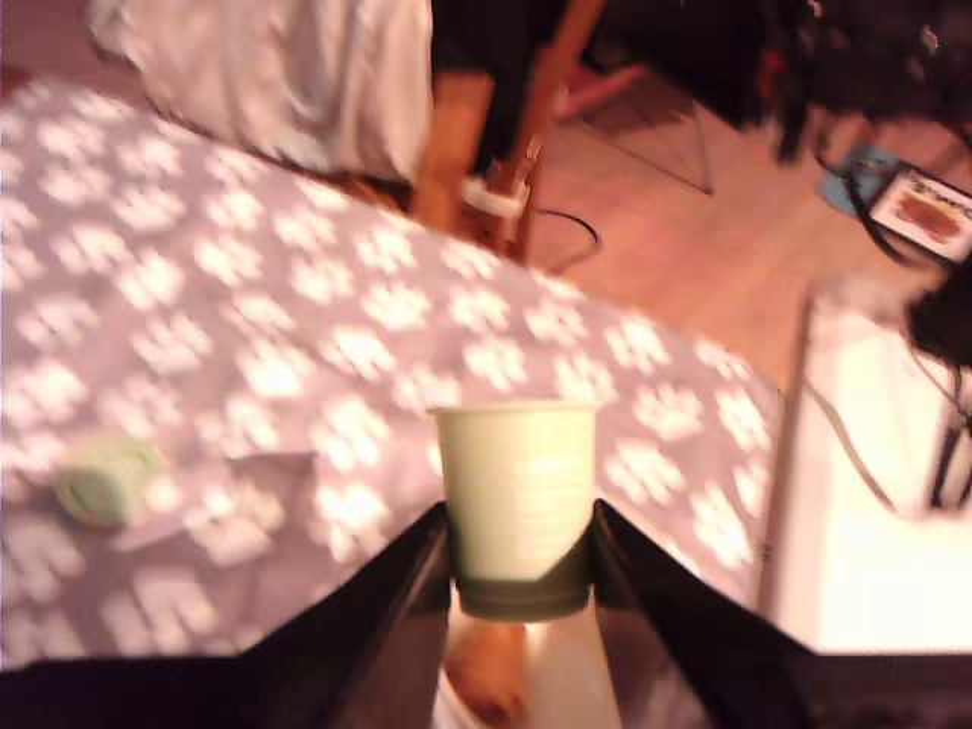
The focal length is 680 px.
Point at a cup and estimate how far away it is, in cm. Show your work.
Location: (518, 459)
Edges: (514, 402), (532, 622)
Size in the image = √((532 − 514)² + (622 − 402)²) = 221 px
Real size ≈ 3.7 cm
Depth = focal length × real size ÷ size in the image = 680 × 3.7 ÷ 221 = 11.4 cm
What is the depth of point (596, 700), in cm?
24.2
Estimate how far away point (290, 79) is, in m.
0.57
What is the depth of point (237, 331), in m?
0.33
